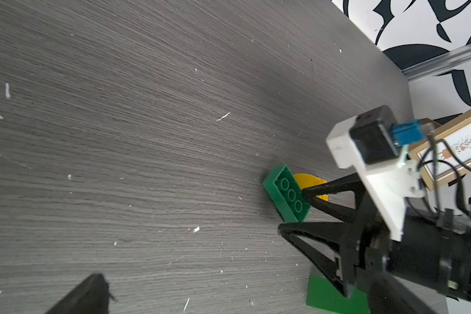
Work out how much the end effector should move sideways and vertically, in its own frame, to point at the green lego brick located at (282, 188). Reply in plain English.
Aligning the claw with the green lego brick located at (282, 188) in the tool frame takes 56 mm to the right and 104 mm down.
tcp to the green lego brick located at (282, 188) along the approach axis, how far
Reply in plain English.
In the pointing direction, the distance still to close between the jaws and the green lego brick located at (282, 188) is 193 mm.
